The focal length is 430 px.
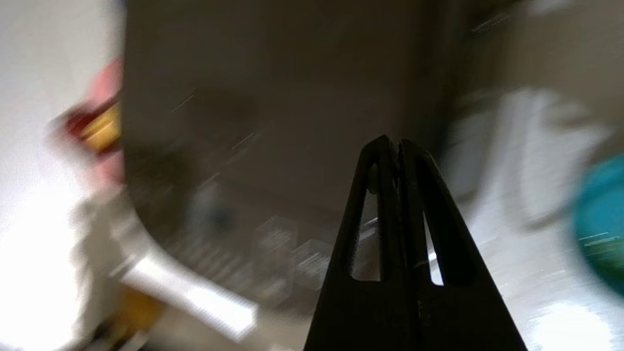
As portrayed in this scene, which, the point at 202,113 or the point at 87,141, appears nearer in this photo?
the point at 202,113

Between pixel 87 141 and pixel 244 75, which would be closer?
pixel 244 75

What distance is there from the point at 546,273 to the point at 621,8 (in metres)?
0.212

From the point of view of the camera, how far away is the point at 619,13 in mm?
290

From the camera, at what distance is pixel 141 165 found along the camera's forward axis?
318mm

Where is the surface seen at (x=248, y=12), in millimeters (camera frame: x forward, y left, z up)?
(252, 36, 95)

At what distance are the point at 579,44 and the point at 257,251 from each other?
0.931 feet

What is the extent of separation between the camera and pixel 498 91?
1.120ft

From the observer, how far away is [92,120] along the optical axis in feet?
1.945

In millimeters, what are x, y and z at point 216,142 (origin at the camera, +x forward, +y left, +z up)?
(278, 60, 21)

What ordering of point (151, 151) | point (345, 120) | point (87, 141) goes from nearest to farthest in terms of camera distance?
1. point (345, 120)
2. point (151, 151)
3. point (87, 141)

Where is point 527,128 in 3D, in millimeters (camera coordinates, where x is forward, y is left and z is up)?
(332, -177, 38)

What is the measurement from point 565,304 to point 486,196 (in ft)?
0.352

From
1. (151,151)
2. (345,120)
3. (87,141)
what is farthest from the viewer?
(87,141)

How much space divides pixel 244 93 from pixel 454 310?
0.211 metres

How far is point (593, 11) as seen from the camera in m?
0.299

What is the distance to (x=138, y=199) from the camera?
326 millimetres

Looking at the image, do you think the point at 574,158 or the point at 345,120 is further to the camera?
the point at 574,158

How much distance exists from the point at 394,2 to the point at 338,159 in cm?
8.5

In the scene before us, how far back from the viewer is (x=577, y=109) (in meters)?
0.310

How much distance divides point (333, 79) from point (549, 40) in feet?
0.672

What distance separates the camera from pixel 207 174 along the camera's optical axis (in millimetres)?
287

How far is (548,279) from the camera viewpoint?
33.3cm
